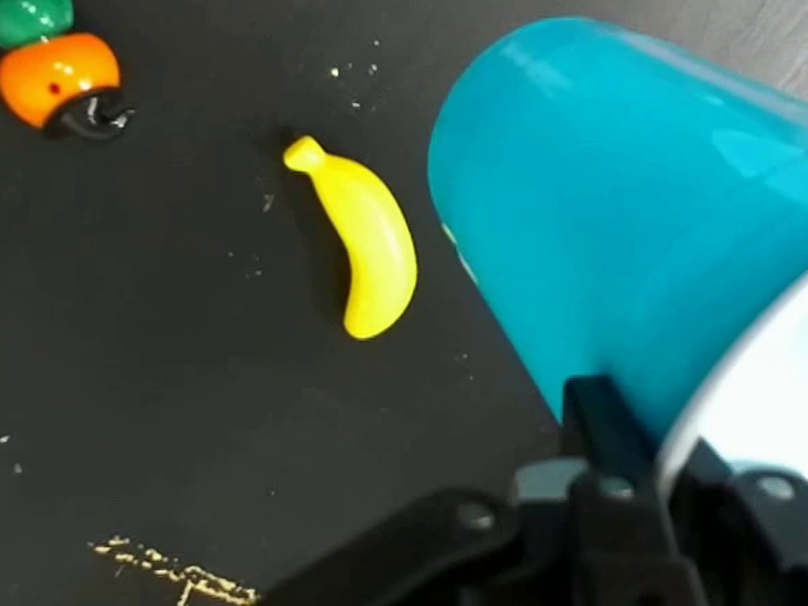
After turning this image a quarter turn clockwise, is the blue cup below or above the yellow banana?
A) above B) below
B) below
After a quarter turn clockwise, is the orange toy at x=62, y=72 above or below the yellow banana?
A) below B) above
B) above
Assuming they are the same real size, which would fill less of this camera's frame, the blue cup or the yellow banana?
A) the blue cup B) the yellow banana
B) the yellow banana
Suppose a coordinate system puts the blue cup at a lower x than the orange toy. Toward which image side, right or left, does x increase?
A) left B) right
A) left
